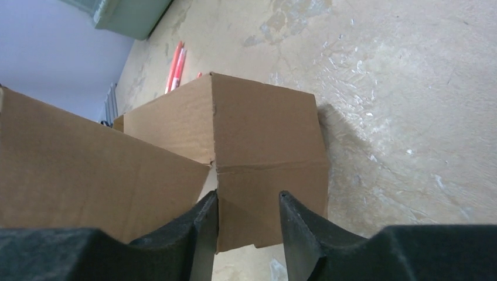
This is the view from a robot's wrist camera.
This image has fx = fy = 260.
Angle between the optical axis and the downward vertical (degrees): 50
